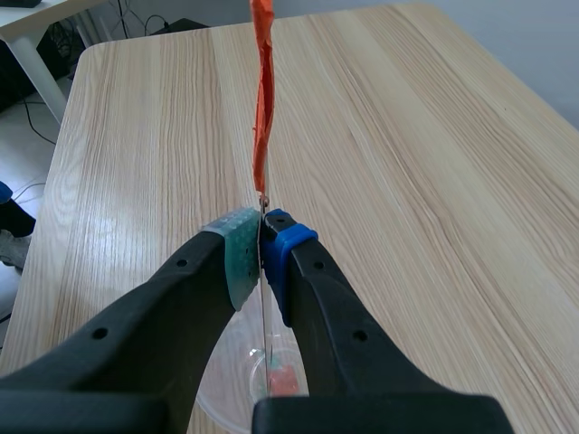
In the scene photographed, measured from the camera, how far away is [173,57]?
0.54 metres

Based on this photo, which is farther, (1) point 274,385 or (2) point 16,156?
(2) point 16,156

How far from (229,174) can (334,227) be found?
13.2 centimetres

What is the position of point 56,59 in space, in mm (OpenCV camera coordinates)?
(-1138, -744, 1663)

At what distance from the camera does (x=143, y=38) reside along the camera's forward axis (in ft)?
1.87

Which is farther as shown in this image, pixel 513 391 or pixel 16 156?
pixel 16 156

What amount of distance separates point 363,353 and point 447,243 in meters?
0.30

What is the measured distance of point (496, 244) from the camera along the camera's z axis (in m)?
0.33

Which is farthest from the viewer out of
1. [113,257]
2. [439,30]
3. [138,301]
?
[439,30]

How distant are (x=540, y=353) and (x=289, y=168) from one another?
11.07 inches

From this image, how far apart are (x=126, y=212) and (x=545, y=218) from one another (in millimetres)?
420

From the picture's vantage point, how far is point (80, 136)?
0.43 meters

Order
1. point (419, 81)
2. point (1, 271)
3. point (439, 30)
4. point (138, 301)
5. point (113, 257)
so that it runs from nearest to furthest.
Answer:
point (138, 301), point (113, 257), point (419, 81), point (439, 30), point (1, 271)

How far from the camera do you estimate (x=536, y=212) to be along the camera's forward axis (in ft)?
1.15

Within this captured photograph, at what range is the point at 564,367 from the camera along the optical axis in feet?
0.86

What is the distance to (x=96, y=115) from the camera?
0.45m

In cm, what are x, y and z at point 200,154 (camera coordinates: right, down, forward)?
(-11.0, -7.1, 40.9)

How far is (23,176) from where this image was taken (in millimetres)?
1328

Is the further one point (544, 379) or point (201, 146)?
point (201, 146)

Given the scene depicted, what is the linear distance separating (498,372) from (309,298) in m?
0.25

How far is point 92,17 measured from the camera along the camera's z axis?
45.94 inches

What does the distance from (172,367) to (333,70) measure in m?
0.50

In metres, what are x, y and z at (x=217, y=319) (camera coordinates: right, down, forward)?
(-0.022, 0.030, 0.100)
